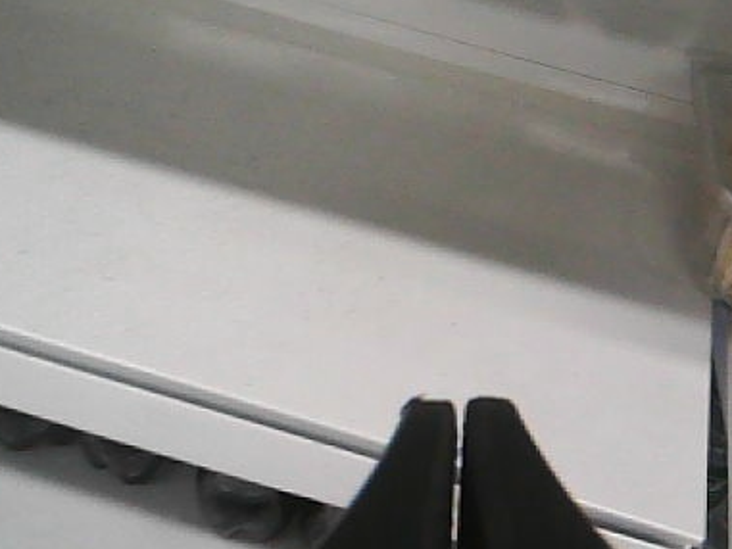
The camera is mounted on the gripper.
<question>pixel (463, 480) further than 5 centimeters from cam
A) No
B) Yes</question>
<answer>B</answer>
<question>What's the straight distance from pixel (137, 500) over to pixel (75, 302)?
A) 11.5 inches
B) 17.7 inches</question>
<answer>A</answer>
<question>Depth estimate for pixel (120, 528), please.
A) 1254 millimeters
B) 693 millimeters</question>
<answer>B</answer>
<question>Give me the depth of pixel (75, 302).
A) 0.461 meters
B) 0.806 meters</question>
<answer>A</answer>
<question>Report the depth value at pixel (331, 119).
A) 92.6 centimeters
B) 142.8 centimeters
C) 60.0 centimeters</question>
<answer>C</answer>
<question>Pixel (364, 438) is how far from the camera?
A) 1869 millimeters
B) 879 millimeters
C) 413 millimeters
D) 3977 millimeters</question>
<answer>C</answer>
